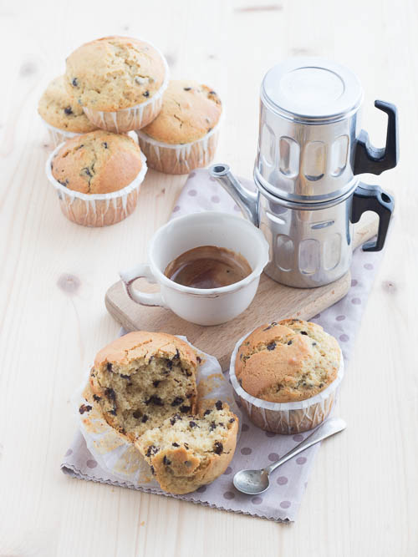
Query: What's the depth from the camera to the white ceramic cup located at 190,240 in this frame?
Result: 80.6 centimeters
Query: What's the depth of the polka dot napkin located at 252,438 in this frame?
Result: 74.5 centimeters
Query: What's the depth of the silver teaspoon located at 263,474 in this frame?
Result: 71.9 centimeters
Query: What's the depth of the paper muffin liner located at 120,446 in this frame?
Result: 72.1 centimeters
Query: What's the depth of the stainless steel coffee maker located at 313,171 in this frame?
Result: 74.7 centimeters
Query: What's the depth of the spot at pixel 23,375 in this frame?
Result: 78.9 centimeters
